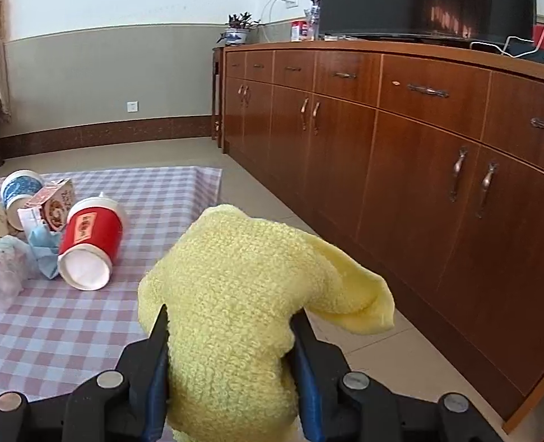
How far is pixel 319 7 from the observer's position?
1.53m

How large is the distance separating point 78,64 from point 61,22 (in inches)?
15.66

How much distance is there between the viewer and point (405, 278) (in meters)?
0.95

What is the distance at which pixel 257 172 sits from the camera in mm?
1916

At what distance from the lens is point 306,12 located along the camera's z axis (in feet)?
5.53

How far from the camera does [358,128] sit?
106.7 cm

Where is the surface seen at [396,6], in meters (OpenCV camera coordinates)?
(0.506, -0.821, 1.084)

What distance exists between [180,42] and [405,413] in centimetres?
285.5

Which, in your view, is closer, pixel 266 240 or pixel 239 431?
pixel 239 431

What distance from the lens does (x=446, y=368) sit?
2.585 ft

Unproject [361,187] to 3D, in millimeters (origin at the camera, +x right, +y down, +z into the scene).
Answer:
(293, -109, 1100)

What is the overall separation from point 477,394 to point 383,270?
0.49 meters

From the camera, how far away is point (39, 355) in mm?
211

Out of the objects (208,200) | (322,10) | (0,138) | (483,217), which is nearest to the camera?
(208,200)

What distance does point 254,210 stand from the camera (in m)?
1.58

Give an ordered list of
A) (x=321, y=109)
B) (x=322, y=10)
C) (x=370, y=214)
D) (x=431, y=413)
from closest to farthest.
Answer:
(x=431, y=413) → (x=370, y=214) → (x=321, y=109) → (x=322, y=10)

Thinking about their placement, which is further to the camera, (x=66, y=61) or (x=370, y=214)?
(x=66, y=61)

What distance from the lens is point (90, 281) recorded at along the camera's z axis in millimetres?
290

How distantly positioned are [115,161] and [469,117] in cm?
211.5

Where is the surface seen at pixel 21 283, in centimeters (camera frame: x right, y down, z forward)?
(-24.2, 6.1, 26.6)

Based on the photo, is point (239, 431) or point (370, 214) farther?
point (370, 214)

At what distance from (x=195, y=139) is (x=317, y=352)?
284.0cm

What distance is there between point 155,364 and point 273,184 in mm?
1677
